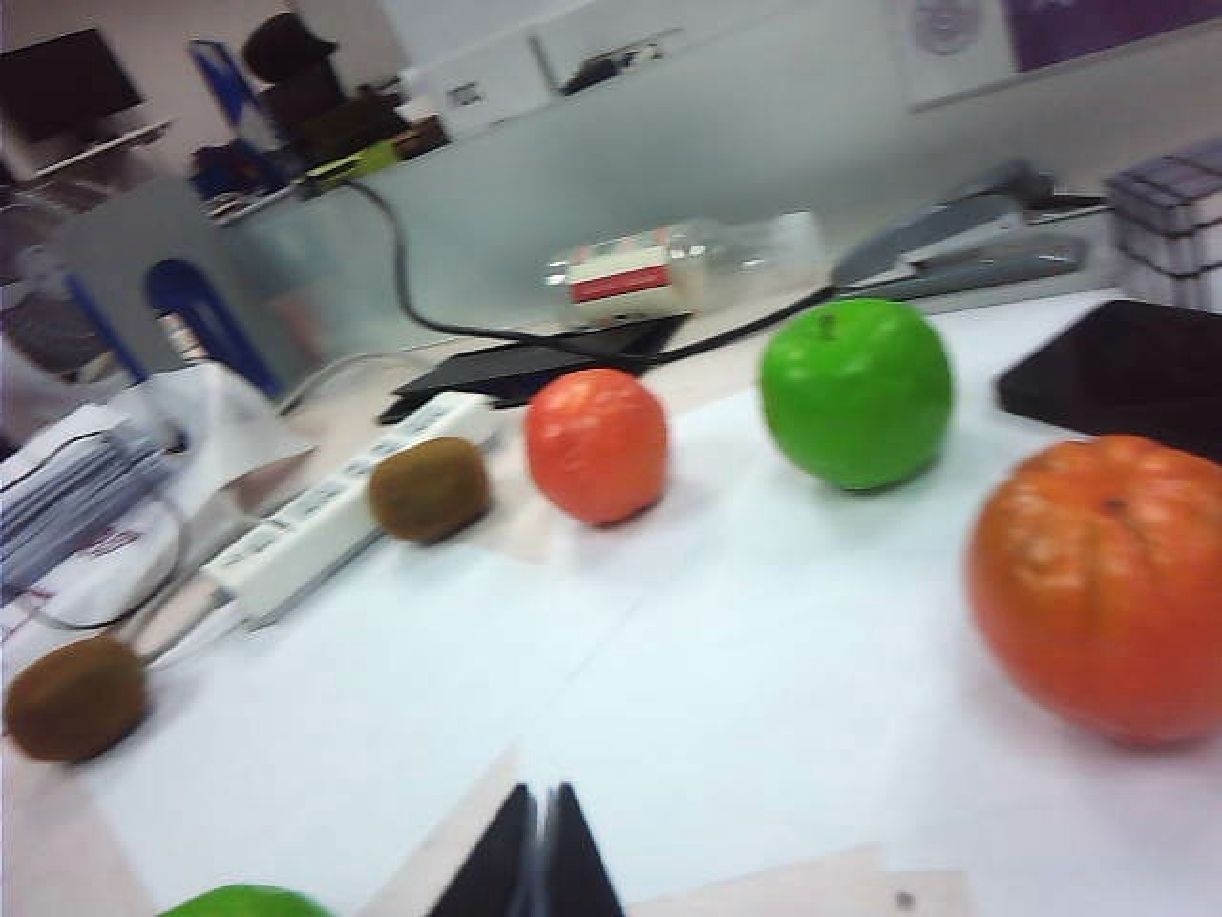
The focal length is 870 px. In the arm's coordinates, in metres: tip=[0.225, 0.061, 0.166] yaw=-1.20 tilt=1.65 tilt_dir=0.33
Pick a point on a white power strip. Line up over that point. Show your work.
White power strip: at (298, 545)
Where the gripper would land: below the image
Gap right in the image ≈ -0.248 m
Gap up in the image ≈ 0.358 m
Image right, in the arm's axes = (cos(yaw), sin(yaw)) = (cos(-1.20), sin(-1.20)) = (0.362, -0.932)
Image up, in the arm's axes = (-sin(yaw), cos(yaw)) = (0.932, 0.362)
Move = gap right * image right + gap up * image up = -0.248 * (0.362, -0.932) + 0.358 * (0.932, 0.362) = (0.244, 0.361) m
Target = tip + move = (0.225, 0.061) + (0.244, 0.361) = (0.469, 0.422) m
Distance to move = sqrt(0.244^2 + 0.361^2) = 0.436 m
Already lined up (within 0.02 m)? 0.436 >= 0.02, so no
